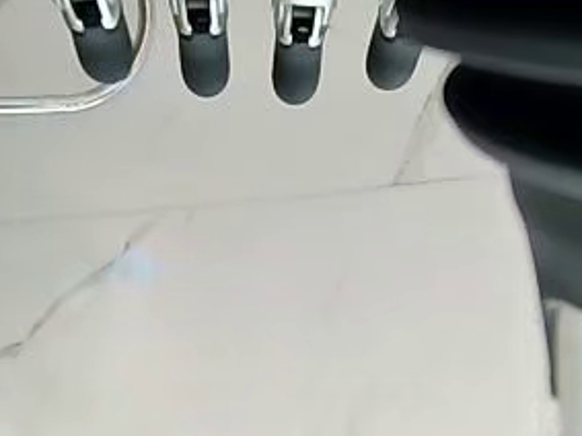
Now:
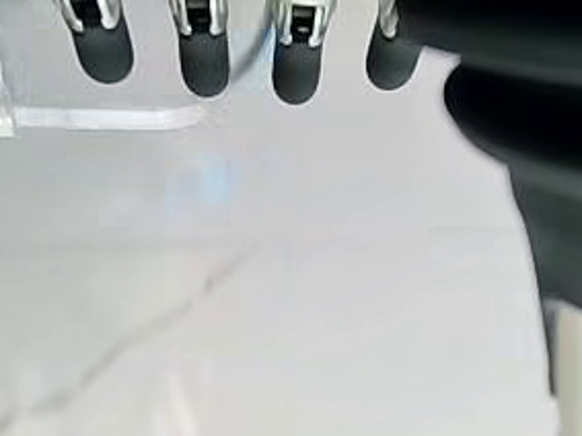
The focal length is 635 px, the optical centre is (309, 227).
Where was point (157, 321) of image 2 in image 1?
[91, 279]
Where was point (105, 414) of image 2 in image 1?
[55, 359]
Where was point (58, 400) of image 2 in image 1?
[14, 348]
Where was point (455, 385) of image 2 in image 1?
[348, 317]
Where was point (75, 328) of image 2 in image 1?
[23, 288]
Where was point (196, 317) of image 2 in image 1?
[123, 274]
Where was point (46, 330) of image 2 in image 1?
out of view
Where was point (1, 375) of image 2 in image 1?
out of view
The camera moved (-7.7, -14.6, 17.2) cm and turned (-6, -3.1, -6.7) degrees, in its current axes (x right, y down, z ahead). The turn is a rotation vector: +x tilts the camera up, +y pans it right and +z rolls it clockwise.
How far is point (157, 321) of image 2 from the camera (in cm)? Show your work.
Same point in image 1: (91, 279)
Lens distortion: small
Without the rotation = (91, 279) rotated by (6, 3.1, 6.7) degrees = (128, 189)
Shift in y = 189 - 321 = -132 px
Pixels from centre = 189 - 227 = -38 px
Depth = (focal length · move down - pixels from centre · move ahead) / shift = (635 · (-14.6) - (-38) · 17.2) / (-132) = (-9271 - (-653.6)) / (-132) = -8617.4 / (-132) = 65.3 cm
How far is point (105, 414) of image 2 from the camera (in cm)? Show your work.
Same point in image 1: (55, 359)
Lens distortion: small
Without the rotation = (55, 359) rotated by (6, 3.1, 6.7) degrees = (88, 262)
Shift in y = 262 - 414 = -152 px
Pixels from centre = 262 - 227 = 35 px
Depth = (focal length · move down - pixels from centre · move ahead) / shift = (635 · (-14.6) - 35 · 17.2) / (-152) = (-9271 - 602) / (-152) = -9873 / (-152) = 65.0 cm
